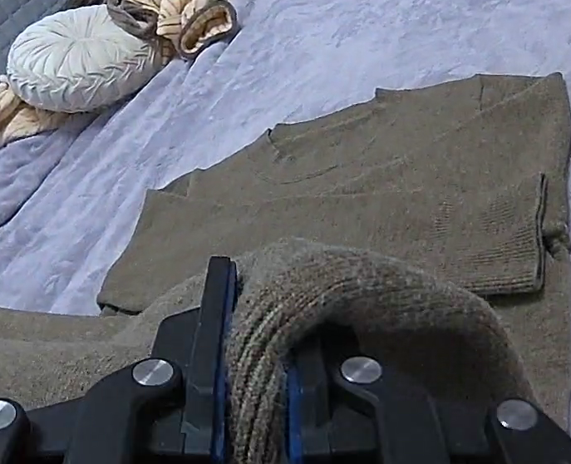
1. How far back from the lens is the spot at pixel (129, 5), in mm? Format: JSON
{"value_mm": 995}
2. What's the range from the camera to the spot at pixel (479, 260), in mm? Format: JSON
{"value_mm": 286}
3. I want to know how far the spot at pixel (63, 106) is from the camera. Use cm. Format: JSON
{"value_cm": 94}
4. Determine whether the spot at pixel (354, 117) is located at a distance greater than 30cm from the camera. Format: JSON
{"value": true}
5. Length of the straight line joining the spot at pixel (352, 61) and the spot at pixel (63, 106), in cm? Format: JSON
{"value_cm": 65}
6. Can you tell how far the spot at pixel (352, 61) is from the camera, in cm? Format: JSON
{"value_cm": 55}
